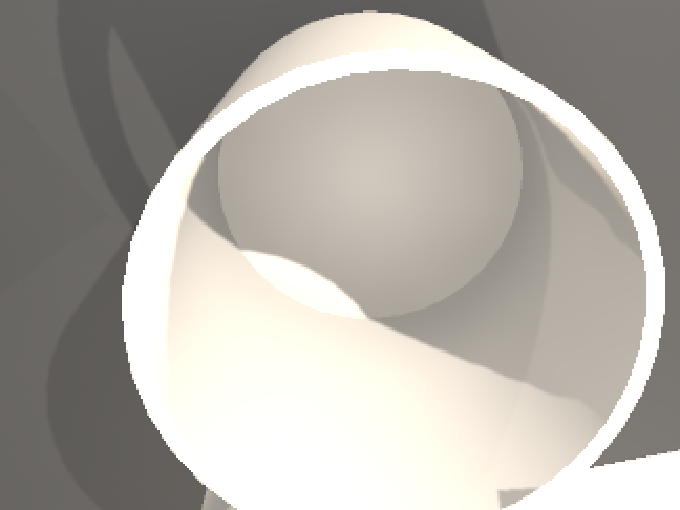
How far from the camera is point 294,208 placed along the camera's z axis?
0.695ft

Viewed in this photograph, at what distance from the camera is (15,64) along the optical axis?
201mm

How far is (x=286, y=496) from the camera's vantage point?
0.147m

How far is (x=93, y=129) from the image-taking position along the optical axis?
8.16 inches

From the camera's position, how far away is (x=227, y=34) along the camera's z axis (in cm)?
19.8

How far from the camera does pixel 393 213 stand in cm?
21.3

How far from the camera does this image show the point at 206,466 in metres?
0.138

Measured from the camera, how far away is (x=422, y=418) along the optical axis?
0.176m
